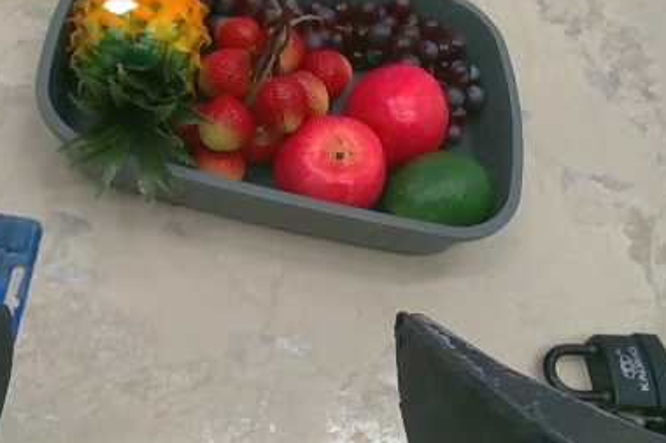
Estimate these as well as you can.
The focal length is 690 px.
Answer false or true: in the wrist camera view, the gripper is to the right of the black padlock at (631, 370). False.
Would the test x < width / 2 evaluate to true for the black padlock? No.
